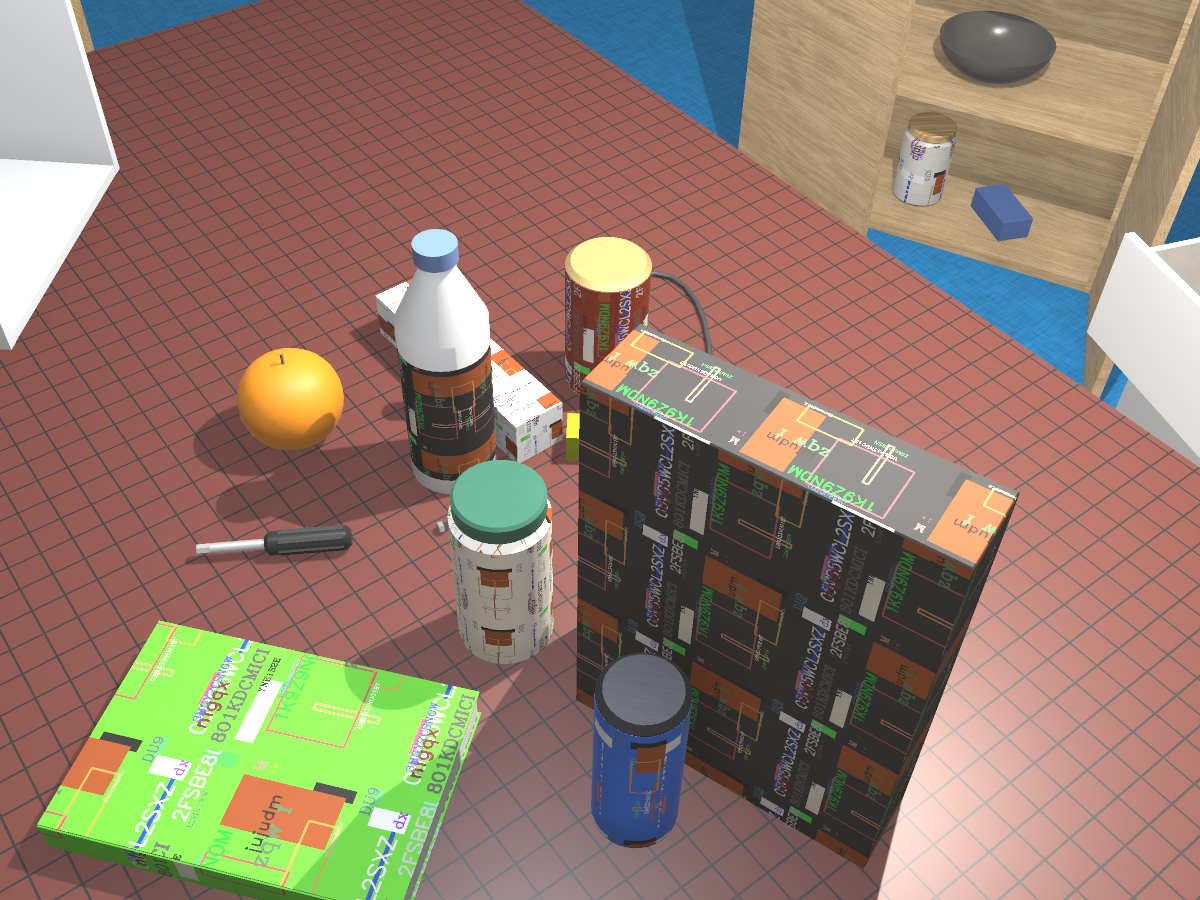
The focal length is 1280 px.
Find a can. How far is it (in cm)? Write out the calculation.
Pixel: (639, 748)
Endpoints: (593, 749), (685, 751)
Size in pixels = sqrt((685 - 593)^2 + (751 - 749)^2) = 92 px
True size ≈ 5.1 cm
Distance from the camera = focal length * true size / size in pixels = 1280 * 5.1 / 92 = 71.0 cm
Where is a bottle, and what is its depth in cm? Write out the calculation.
Pixel: (444, 366)
Endpoints: (399, 364), (490, 358)
Size in pixels = sqrt((490 - 399)^2 + (364 - 358)^2) = 91 px
True size ≈ 6.3 cm
Distance from the camera = focal length * true size / size in pixels = 1280 * 6.3 / 91 = 88.6 cm
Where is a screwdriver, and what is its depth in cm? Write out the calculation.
Pixel: (289, 541)
Endpoints: (196, 549), (351, 536)
Size in pixels = sqrt((351 - 196)^2 + (549 - 536)^2) = 156 px
True size ≈ 11.0 cm
Distance from the camera = focal length * true size / size in pixels = 1280 * 11.0 / 156 = 90.3 cm
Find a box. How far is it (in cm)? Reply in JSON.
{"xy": [777, 578], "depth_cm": 63.7}
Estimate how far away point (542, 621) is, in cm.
83.7
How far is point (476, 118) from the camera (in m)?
1.324
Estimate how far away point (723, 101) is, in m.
2.513
